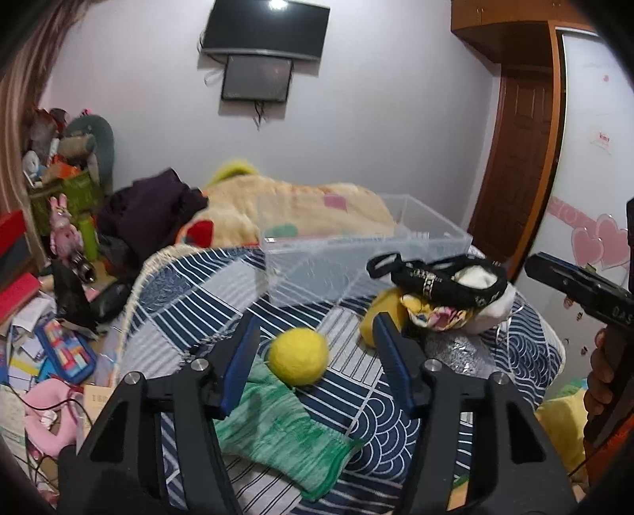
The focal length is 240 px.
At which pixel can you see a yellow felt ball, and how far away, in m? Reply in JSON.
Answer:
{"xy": [299, 356], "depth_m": 0.167}

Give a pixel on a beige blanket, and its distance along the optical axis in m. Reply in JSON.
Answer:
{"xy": [293, 209], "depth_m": 0.354}

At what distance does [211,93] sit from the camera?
1.117 metres

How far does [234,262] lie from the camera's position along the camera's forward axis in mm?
312

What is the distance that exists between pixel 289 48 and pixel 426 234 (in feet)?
4.614

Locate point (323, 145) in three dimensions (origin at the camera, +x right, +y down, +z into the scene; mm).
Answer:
(41, -727, 1488)

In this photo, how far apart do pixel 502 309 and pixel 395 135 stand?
1.725 meters

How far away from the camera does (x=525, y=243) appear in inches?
39.47

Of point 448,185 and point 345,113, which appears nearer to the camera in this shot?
point 345,113

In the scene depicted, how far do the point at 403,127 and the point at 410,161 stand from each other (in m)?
0.277

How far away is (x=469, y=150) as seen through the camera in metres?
1.777

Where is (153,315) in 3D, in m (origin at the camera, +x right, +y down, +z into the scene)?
(-0.179, 0.064, 0.216)

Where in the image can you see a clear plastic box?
(356, 253)

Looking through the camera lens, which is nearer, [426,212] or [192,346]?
[192,346]

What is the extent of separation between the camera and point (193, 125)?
3.895 ft

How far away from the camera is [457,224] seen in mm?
2182

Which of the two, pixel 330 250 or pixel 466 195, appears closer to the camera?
pixel 330 250

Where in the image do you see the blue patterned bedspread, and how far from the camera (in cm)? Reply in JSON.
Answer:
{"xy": [372, 412], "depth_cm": 15.9}

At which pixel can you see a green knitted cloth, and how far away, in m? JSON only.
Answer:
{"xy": [277, 432], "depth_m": 0.124}

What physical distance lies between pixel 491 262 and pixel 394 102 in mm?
1683

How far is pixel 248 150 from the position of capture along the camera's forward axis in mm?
1373

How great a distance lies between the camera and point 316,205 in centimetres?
35.9
